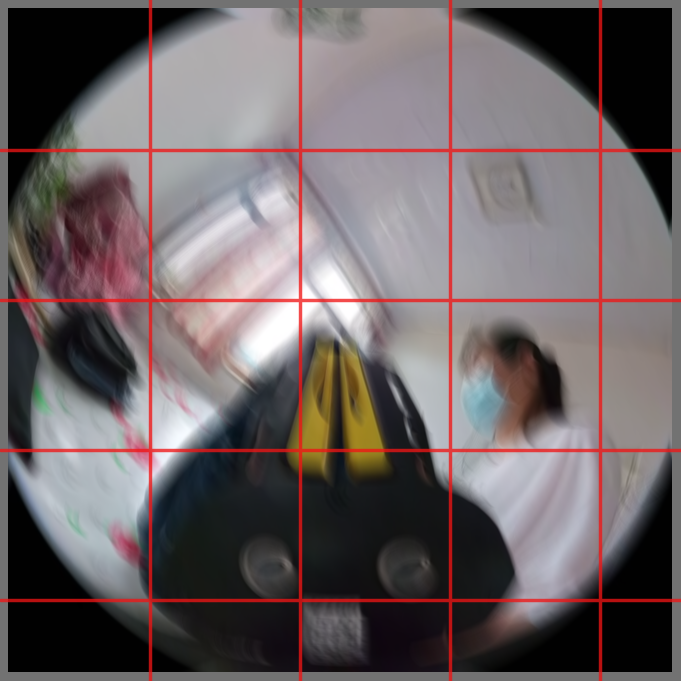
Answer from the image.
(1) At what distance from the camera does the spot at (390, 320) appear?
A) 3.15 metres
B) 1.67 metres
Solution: A
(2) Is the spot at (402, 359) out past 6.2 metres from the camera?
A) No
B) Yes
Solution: A
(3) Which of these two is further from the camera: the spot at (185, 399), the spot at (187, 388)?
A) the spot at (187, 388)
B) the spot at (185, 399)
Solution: A
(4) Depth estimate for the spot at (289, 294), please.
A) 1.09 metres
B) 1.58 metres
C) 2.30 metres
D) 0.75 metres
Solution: C
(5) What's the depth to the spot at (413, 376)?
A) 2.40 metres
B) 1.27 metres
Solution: A
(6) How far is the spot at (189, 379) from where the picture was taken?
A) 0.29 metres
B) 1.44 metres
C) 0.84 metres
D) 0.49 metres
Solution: B
